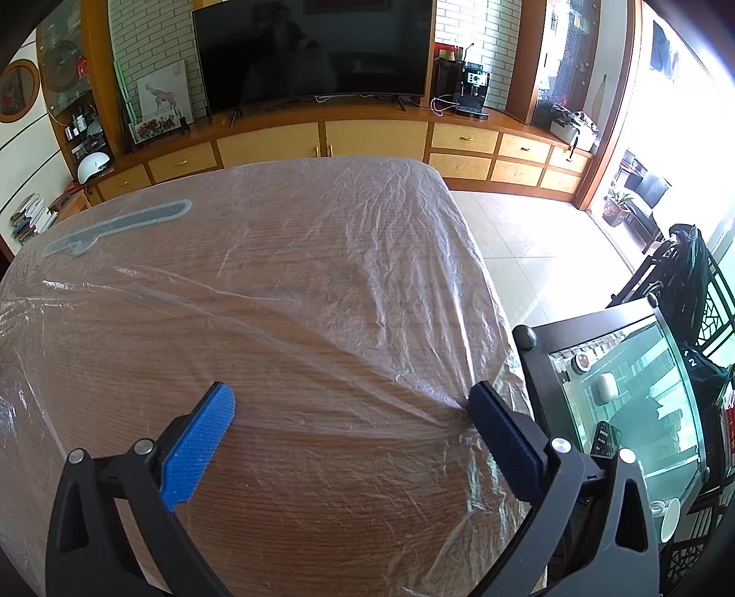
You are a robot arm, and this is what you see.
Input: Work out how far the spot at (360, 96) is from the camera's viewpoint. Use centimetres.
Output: ~136.9 centimetres
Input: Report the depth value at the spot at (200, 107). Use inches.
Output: ~51.7 inches
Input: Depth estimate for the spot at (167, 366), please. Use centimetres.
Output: ~11.6 centimetres
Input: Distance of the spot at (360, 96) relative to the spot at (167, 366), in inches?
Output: ~72.4 inches
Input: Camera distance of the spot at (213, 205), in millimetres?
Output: ~193 millimetres
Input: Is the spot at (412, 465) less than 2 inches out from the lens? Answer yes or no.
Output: No
